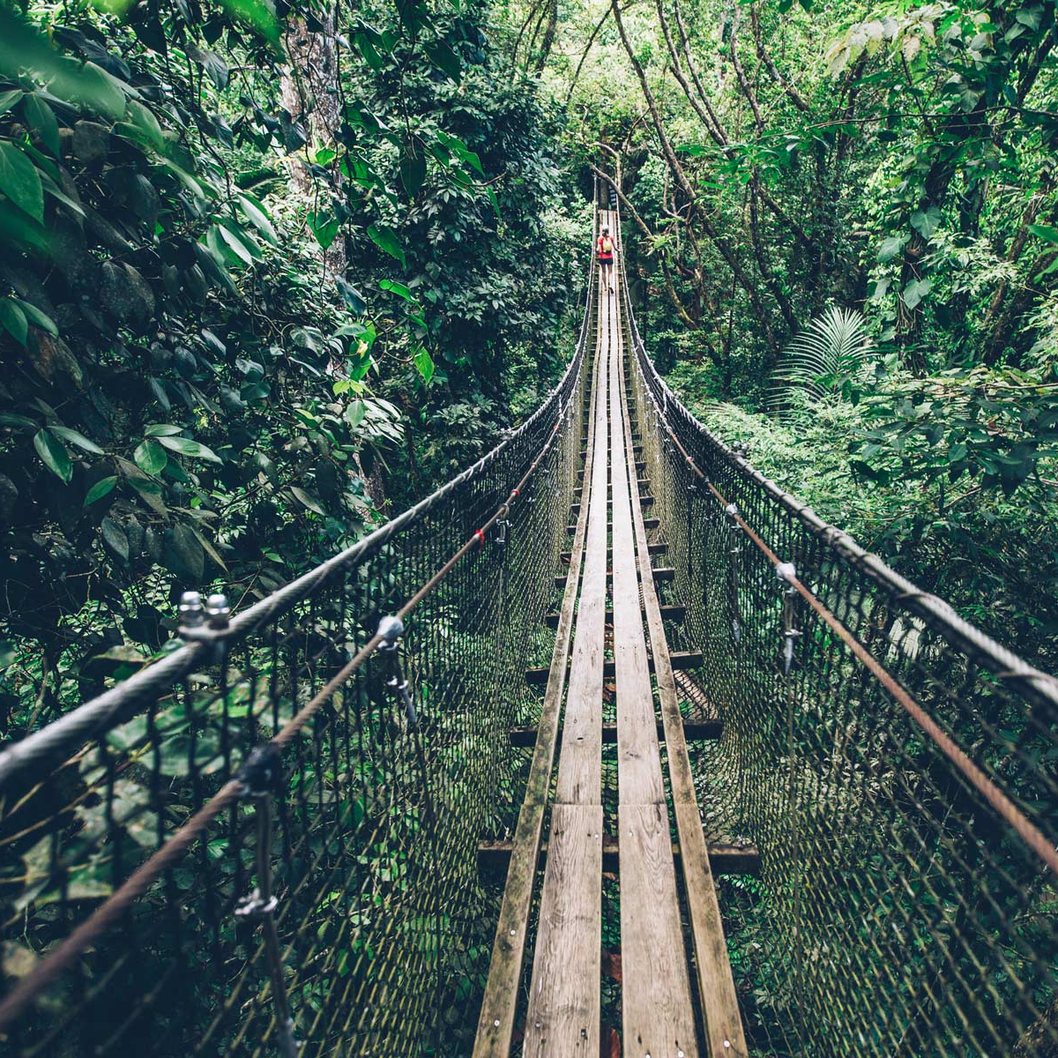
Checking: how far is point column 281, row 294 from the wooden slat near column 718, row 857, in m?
About 2.01 m.
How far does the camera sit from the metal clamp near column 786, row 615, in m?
About 1.83 m.
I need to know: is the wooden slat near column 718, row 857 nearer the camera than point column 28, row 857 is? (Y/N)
N.
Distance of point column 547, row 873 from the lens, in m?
About 2.09 m.
